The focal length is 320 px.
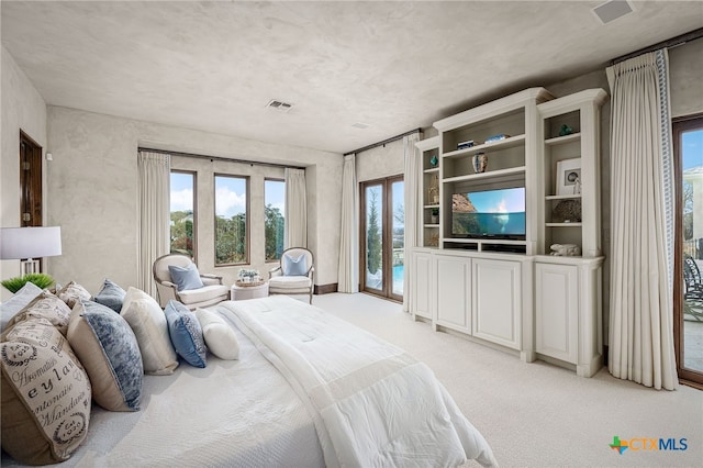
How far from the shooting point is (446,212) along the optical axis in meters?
4.18

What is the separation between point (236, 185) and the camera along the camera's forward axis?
5.85 m

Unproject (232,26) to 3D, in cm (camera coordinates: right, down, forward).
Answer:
(-87, -151, 233)

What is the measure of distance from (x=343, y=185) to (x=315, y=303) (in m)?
2.39

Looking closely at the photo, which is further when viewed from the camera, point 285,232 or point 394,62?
point 285,232

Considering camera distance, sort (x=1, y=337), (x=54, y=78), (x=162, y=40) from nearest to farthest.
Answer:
1. (x=1, y=337)
2. (x=162, y=40)
3. (x=54, y=78)

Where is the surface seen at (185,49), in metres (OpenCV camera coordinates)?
(-1.37, -1.52, 2.63)

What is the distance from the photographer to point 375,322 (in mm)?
4371

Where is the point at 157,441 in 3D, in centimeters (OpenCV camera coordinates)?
(-66, 70, 108)

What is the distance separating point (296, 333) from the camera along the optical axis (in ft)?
6.57

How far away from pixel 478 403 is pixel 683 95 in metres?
2.93

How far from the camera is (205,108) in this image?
3.93 meters

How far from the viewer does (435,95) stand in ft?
11.8

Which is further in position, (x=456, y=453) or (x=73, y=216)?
(x=73, y=216)

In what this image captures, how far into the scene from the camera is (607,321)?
2.99 metres

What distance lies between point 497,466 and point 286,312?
5.24 ft

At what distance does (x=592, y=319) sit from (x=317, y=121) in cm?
382

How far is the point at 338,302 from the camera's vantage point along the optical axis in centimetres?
550

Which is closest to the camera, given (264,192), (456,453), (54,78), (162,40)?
(456,453)

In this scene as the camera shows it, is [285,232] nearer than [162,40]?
No

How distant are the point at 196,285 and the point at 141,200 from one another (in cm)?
156

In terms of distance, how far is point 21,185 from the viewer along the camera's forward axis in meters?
3.33

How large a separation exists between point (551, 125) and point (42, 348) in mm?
4181
